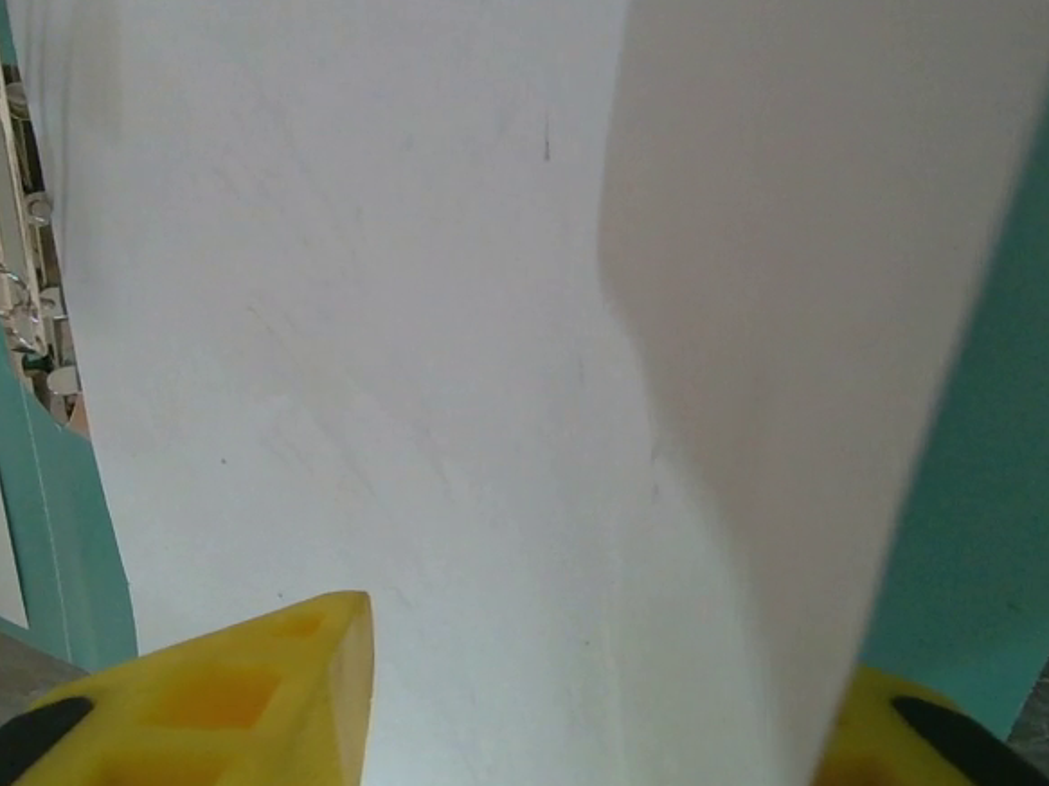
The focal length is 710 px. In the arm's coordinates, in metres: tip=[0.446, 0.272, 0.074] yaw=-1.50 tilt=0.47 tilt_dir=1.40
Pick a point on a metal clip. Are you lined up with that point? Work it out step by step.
Metal clip: pixel (0, 150)
Going straight down, the gripper lands at: (602, 464)
Error right in the image ≈ -0.132 m
Error up in the image ≈ 0.057 m
Image right, in the arm's axes = (cos(yaw), sin(yaw)) = (cos(-1.50), sin(-1.50)) = (0.071, -0.997)
Image up, in the arm's axes = (-sin(yaw), cos(yaw)) = (0.997, 0.071)
Move = error right · image right + error up · image up = -0.132 · (0.071, -0.997) + 0.057 · (0.997, 0.071) = (0.047, 0.136) m
New position = tip + move = (0.446, 0.272) + (0.047, 0.136) = (0.493, 0.408) m
Length of the move = √(0.047² + 0.136²) = 0.144 m
Lined up (within 0.02 m)? 0.144 ≥ 0.02, so no
